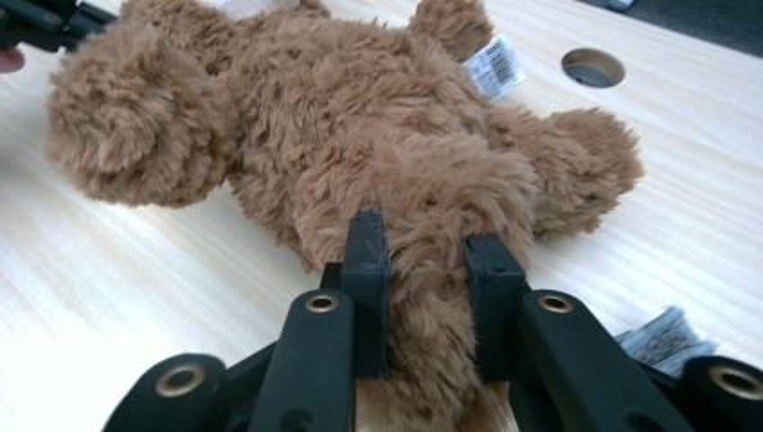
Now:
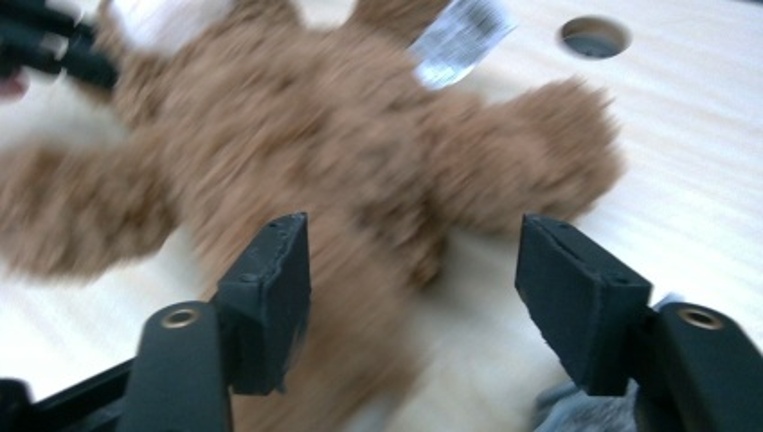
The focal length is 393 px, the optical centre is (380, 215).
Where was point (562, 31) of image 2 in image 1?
[562, 60]
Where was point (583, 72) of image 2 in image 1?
[584, 100]
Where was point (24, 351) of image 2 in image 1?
[18, 345]
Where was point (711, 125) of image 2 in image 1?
[699, 155]
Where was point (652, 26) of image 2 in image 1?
[645, 62]
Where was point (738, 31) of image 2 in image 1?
[719, 73]
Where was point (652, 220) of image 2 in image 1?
[648, 240]
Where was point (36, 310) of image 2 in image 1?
[32, 302]
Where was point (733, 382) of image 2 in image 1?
on the gripper
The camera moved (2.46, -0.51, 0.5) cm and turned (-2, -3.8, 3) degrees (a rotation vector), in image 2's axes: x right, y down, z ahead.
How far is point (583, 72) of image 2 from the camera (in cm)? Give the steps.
Same point in image 1: (584, 100)
Lens distortion: small
Without the rotation = (584, 100) rotated by (2, 3.8, -3) degrees = (614, 68)
Disparity in x = 614 - 583 = 31 px
Pixels from centre = 614 - 380 = 234 px
Depth = (focal length * move right - pixels from centre * move ahead) / disparity = (393 * 2.46 - 234 * 0.5) / 31 = (966.78 - 117) / 31 = 849.78 / 31 = 27.4 cm
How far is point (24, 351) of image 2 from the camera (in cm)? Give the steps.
Same point in image 1: (18, 345)
Lens distortion: small
Without the rotation = (18, 345) rotated by (2, 3.8, -3) degrees = (73, 340)
Disparity in x = 73 - 24 = 49 px
Pixels from centre = 73 - 380 = -307 px
Depth = (focal length * move right - pixels from centre * move ahead) / disparity = (393 * 2.46 - (-307) * 0.5) / 49 = (966.78 - (-153.5)) / 49 = 1120.28 / 49 = 22.9 cm
